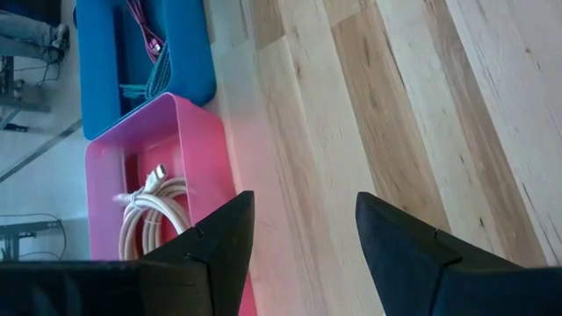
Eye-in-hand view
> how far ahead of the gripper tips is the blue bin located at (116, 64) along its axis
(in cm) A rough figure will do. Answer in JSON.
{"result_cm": 35}
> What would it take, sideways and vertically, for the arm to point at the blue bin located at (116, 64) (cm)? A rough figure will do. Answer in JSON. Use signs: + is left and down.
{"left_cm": 26, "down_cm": -5}
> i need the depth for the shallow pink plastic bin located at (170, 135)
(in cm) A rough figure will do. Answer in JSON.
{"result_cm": 36}
